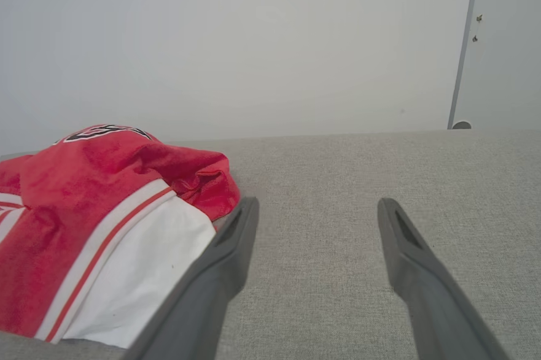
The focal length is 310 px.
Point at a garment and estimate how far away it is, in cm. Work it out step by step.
Pixel: (111, 182)
Edge pixels: (73, 337), (119, 126)
Span in the image = sqrt((119 - 73)^2 + (337 - 126)^2) = 216 px
True span ≈ 15.5 cm
Depth = focal length * true span / span in the image = 310 * 15.5 / 216 = 22.2 cm
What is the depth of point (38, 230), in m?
0.20
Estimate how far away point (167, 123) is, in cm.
66.6
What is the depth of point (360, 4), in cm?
52.6
